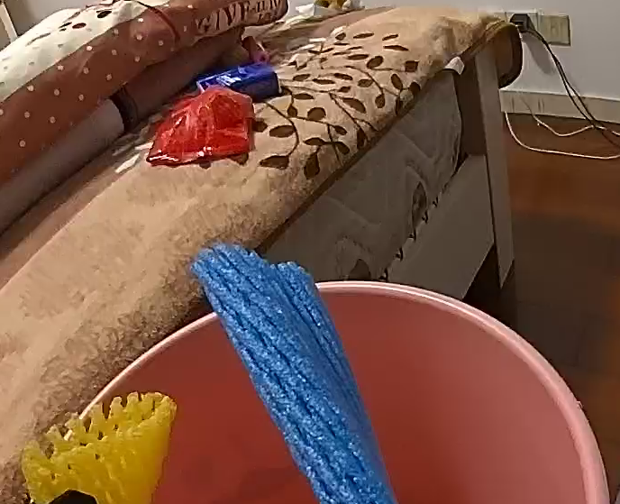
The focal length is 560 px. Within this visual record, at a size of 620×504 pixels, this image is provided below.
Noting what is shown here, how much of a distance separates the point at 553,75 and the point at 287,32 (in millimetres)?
1009

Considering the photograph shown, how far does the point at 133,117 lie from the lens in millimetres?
617

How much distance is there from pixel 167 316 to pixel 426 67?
17.79 inches

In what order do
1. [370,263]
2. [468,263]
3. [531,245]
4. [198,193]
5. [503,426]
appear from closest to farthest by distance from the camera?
[503,426] → [198,193] → [370,263] → [468,263] → [531,245]

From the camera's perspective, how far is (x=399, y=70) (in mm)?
614

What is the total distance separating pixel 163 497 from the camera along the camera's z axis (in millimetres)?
267

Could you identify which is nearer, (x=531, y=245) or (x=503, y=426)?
(x=503, y=426)

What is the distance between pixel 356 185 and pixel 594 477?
1.417 feet

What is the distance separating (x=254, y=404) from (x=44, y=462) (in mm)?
151

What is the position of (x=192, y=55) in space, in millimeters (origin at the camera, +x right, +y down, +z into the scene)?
(-150, -252, 661)

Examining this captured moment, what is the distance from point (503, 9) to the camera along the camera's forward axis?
1448 millimetres

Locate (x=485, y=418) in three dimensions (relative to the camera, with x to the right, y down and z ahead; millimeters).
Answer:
(74, 69, 219)

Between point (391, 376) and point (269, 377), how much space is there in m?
0.15

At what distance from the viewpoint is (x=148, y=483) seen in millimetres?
165

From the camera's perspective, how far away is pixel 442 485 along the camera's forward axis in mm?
278

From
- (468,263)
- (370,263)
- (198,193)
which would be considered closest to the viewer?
(198,193)

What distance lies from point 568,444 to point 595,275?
0.94 meters

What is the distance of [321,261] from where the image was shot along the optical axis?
51.1 centimetres

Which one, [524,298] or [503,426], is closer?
[503,426]

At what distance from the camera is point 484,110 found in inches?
31.71

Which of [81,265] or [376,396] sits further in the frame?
[81,265]

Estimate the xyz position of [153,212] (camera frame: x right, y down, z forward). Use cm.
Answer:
(-12.4, -3.5, 43.2)

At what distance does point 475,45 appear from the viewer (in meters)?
0.72
